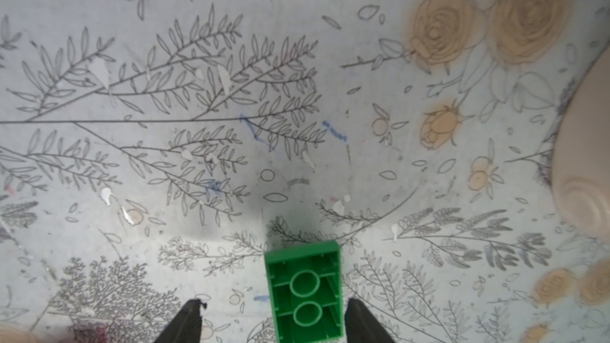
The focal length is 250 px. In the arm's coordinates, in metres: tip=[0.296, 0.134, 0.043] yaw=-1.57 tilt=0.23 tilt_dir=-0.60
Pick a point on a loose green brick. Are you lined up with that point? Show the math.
Loose green brick: at (304, 296)
Spot straight below the gripper: (271, 291)
Gap right in the image ~ 0.014 m
Gap up in the image ~ -0.002 m
Image right, in the arm's axes = (cos(yaw), sin(yaw)) = (cos(-1.57), sin(-1.57)) = (0.001, -1.000)
Image up, in the arm's axes = (-sin(yaw), cos(yaw)) = (1.000, 0.001)
Move = gap right * image right + gap up * image up = 0.014 * (0.001, -1.000) + (-0.002) * (1.000, 0.001) = (-0.002, -0.014) m
Goal = tip + move = (0.296, 0.134) + (-0.002, -0.014) = (0.294, 0.120) m
Length of the move = sqrt((-0.002)**2 + (-0.014)**2) = 0.014 m
Lined up (within 0.02 m)? 0.014 < 0.02, so yes
